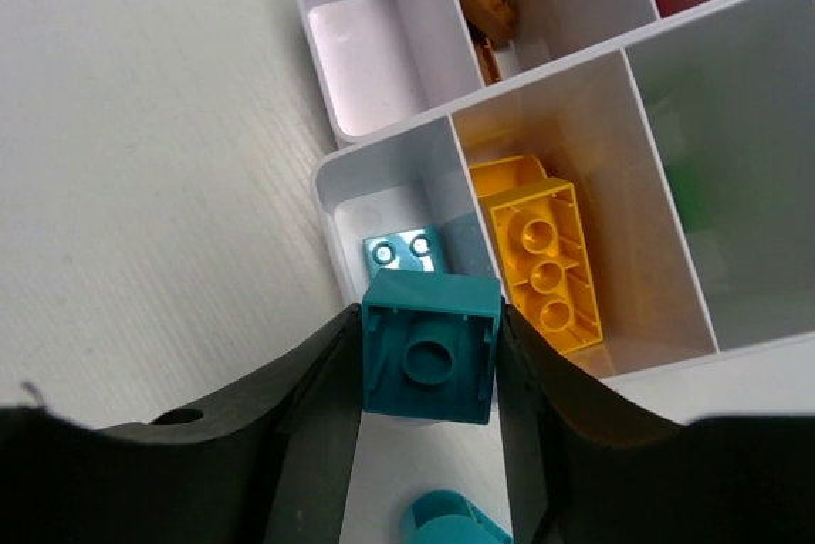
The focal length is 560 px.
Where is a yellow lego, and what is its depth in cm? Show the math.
Position in the image: (534, 219)
Opposite edges: (524, 185), (574, 349)
Size in pixels = sqrt((574 - 524)**2 + (349 - 185)**2) = 171 px
Real size ~ 6.5 cm
Distance from the camera = focal length * real size / size in pixels = 560 * 6.5 / 171 = 21.3 cm
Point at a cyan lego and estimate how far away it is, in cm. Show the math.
Position in the image: (408, 250)
Opposite edges: (368, 262), (440, 248)
Size in pixels = sqrt((440 - 368)**2 + (262 - 248)**2) = 73 px
Real size ~ 3.2 cm
Distance from the camera = focal length * real size / size in pixels = 560 * 3.2 / 73 = 24.5 cm
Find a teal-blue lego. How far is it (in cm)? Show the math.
Position in the image: (430, 324)
Opposite edges: (421, 416), (435, 274)
Size in pixels = sqrt((435 - 421)**2 + (416 - 274)**2) = 143 px
Real size ~ 3.6 cm
Distance from the camera = focal length * real size / size in pixels = 560 * 3.6 / 143 = 14.1 cm
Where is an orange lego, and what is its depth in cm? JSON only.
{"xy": [490, 13], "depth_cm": 24.2}
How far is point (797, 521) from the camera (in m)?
0.030
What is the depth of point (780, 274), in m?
0.185
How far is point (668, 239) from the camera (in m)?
0.164
